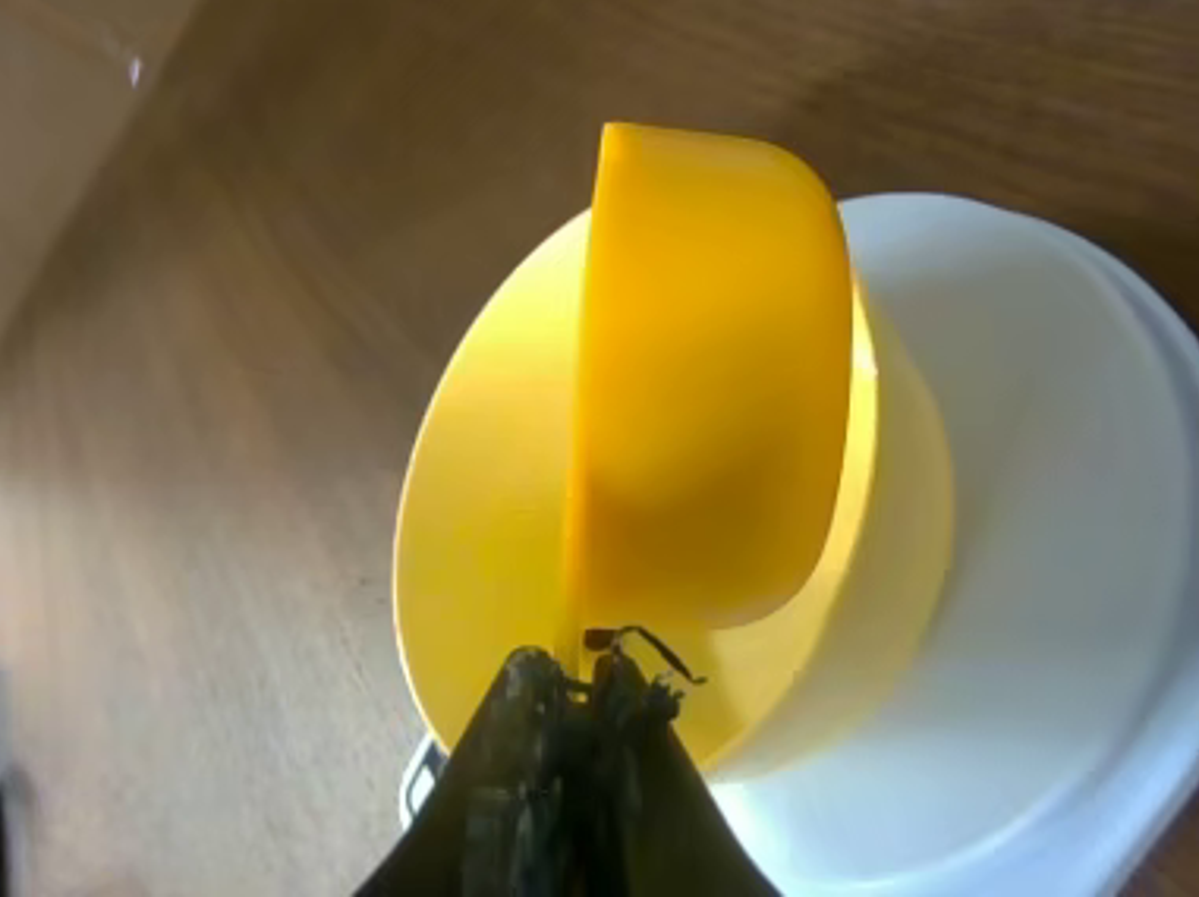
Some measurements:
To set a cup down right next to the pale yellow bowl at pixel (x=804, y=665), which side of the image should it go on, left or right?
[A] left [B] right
B
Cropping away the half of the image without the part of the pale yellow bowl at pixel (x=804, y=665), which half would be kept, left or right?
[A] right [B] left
A
